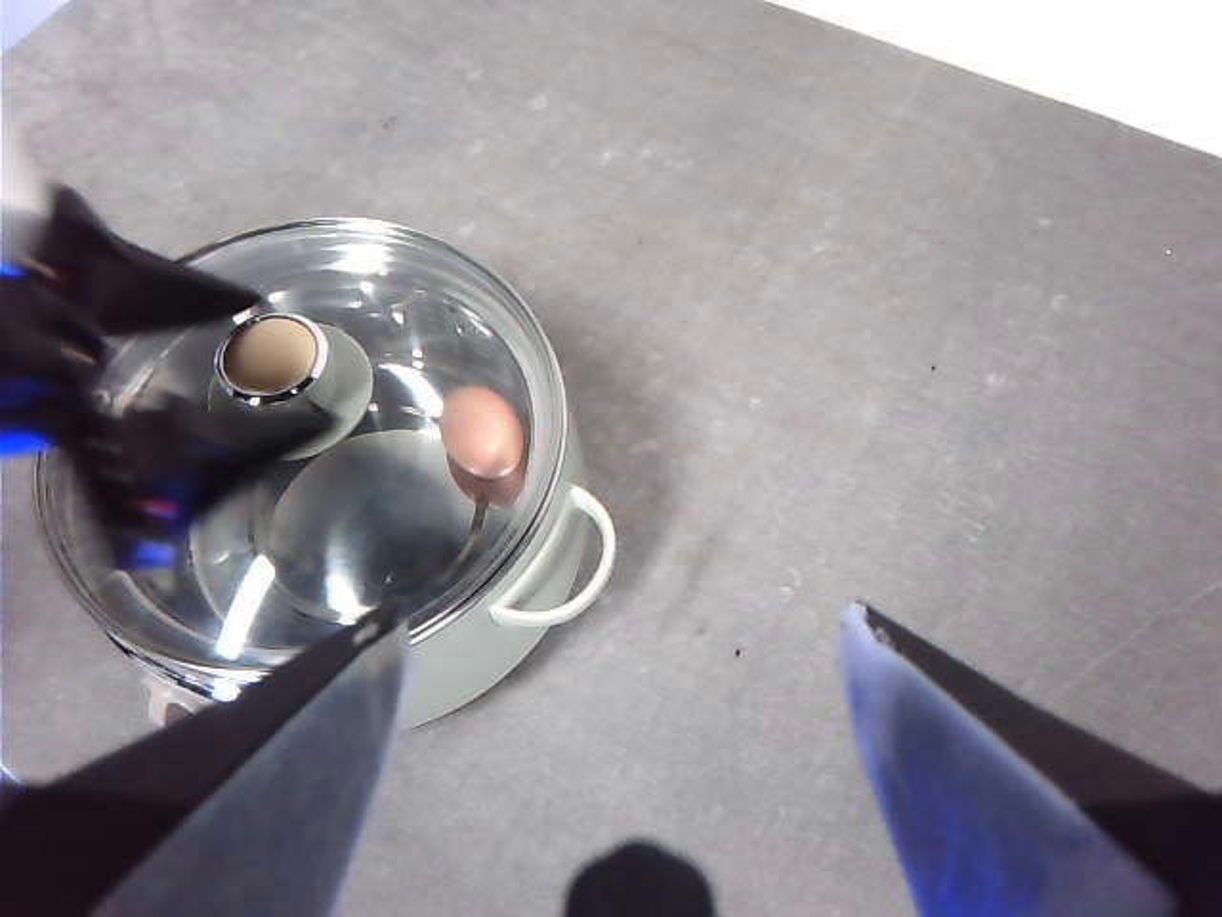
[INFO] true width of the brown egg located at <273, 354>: 0.037 meters
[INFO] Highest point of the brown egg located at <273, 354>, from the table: 0.192 meters
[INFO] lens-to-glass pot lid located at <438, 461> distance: 0.525 meters
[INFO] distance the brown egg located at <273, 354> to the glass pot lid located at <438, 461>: 0.178 meters
